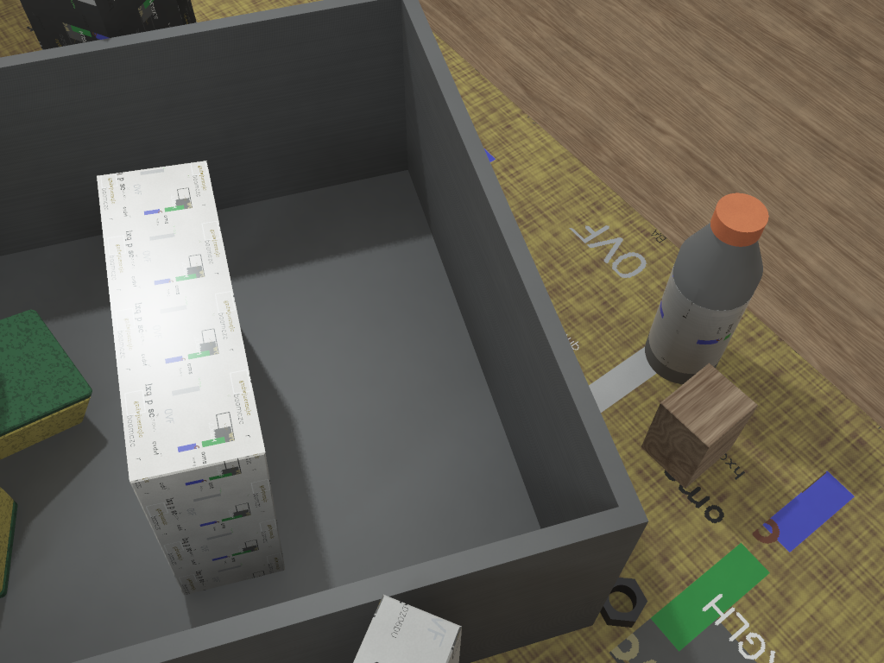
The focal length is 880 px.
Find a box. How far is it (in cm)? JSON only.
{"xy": [186, 379], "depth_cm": 43.7}
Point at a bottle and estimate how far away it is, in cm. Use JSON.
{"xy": [708, 290], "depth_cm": 53.8}
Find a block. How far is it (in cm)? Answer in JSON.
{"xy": [697, 425], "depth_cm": 53.9}
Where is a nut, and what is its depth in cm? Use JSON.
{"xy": [636, 601], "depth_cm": 53.0}
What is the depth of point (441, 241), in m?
0.664
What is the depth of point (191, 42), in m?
0.580
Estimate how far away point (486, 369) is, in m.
0.613
